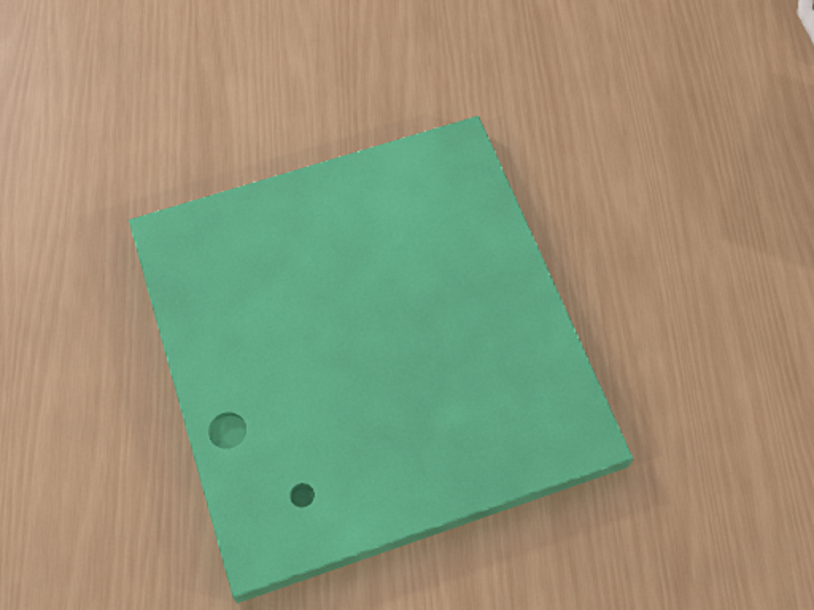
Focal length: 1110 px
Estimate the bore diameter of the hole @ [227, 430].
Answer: 0.5 inches
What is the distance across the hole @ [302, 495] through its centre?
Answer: 0.3 inches
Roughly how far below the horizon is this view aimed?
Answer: 65 degrees
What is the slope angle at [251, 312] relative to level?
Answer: 0 degrees
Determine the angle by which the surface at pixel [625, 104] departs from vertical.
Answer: 90 degrees
